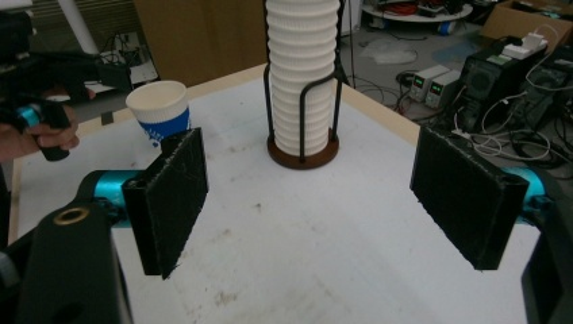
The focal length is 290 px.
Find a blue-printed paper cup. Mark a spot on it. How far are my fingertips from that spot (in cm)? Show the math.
Where the fingertips would meet: pixel (309, 178), depth ≈ 11.2 cm
Blue-printed paper cup: pixel (158, 101), depth ≈ 40.9 cm
Forward = object depth - fingertip depth = 40.9 - 11.2 = 29.7 cm
Right of the fingertips ≈ -18.7 cm
Down from the fingertips ≈ -9.0 cm
Total distance = √(forward² + right² + down²) = √(29.7² + (-18.7)² + (-9.0)²) = 36.2 cm
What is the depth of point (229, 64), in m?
1.97
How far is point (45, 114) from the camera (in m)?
0.23
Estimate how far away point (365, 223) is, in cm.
33.8
